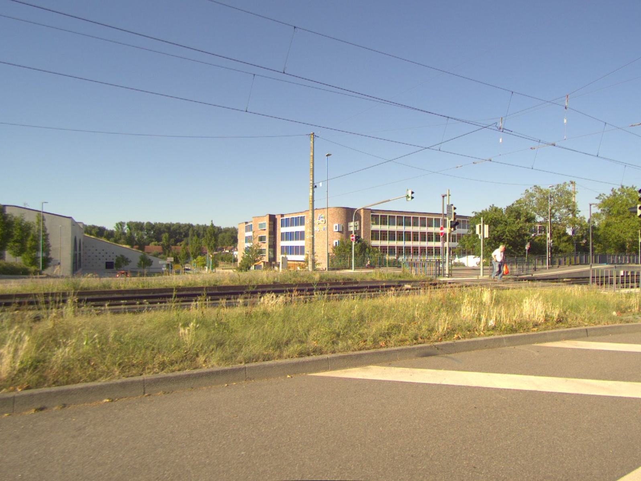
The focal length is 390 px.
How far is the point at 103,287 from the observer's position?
11657 mm

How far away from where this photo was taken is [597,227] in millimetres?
63708

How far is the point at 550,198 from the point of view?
54.7 m

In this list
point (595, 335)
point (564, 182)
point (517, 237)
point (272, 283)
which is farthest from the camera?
point (564, 182)

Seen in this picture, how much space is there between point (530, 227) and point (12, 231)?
6149cm

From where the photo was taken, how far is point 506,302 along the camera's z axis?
7579mm

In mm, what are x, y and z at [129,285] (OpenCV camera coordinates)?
(-5831, 1322, 12090)

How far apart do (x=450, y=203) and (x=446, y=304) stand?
14303mm

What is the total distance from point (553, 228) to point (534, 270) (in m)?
35.0

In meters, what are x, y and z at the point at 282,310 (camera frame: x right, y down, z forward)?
(-0.61, 1.08, 6.30)

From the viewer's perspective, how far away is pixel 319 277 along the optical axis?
50.8 feet

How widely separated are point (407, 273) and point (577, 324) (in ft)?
38.4

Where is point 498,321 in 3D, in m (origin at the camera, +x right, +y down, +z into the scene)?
(2.95, 1.29, 6.47)

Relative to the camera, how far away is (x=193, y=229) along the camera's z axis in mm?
49535

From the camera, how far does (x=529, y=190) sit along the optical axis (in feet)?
182

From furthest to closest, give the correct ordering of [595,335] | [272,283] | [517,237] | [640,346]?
[517,237]
[272,283]
[595,335]
[640,346]

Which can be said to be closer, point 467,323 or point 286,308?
point 467,323

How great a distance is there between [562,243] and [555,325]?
183 feet

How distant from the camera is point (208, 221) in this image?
136 ft

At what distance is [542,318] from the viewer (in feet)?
23.1

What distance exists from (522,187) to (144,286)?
5634 cm

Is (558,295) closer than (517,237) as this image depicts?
Yes

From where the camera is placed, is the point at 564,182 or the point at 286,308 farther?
the point at 564,182
